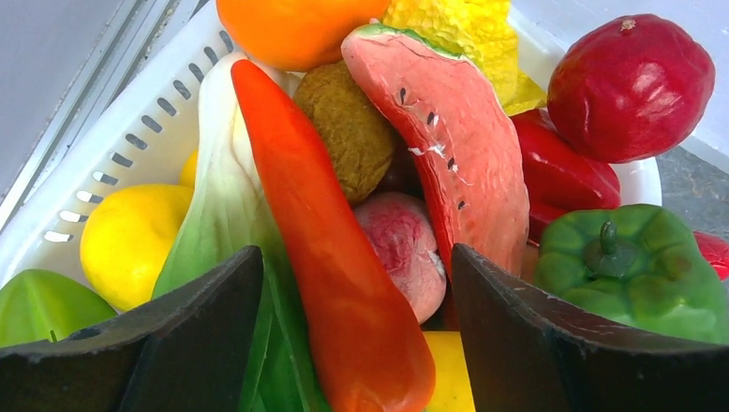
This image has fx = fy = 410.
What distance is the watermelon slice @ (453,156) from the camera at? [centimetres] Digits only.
17.2

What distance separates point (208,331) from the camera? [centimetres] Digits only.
9.4

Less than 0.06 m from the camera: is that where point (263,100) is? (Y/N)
N

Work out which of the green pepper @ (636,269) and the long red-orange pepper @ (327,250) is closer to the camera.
long red-orange pepper

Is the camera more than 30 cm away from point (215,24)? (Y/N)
N

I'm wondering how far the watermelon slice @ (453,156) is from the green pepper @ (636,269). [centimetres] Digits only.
8.5

